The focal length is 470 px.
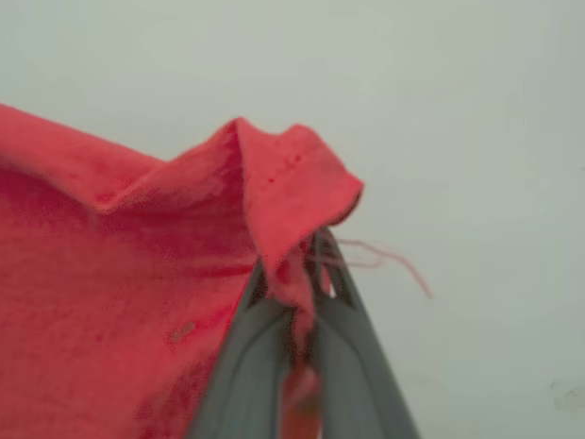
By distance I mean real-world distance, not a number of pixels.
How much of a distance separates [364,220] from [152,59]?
0.328 meters

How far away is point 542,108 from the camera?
47.9 cm

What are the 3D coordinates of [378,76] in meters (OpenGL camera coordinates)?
(0.096, 0.159, -0.510)

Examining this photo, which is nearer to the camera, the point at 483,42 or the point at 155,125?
the point at 483,42

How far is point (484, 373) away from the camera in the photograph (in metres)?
0.581

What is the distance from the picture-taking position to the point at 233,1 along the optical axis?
0.521m

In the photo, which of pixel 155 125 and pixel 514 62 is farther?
pixel 155 125

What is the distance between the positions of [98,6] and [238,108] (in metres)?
0.217

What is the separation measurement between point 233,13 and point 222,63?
0.058m

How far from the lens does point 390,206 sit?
0.547 m

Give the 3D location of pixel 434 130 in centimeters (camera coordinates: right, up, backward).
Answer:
(15.8, 9.9, -51.2)

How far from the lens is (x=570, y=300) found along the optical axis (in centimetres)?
52.7

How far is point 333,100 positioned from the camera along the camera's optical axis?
1.737ft

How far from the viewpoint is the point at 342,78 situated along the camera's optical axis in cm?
52.0

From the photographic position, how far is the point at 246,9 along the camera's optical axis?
1.706 ft

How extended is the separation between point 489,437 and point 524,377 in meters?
0.104

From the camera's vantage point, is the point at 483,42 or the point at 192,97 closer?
the point at 483,42

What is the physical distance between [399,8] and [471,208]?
23.3cm

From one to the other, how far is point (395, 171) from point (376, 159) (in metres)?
0.026

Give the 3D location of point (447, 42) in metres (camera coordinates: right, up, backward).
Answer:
(0.163, 0.188, -0.481)

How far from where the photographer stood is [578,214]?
49.8 cm
